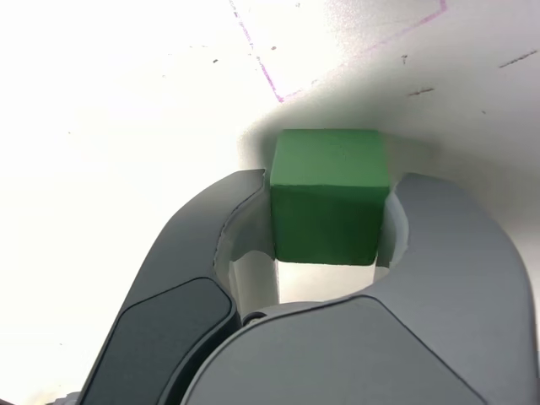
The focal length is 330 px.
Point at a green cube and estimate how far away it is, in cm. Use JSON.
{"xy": [329, 197], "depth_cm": 10.5}
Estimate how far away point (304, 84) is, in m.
0.126
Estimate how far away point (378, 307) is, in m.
0.060
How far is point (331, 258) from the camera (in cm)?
11.7
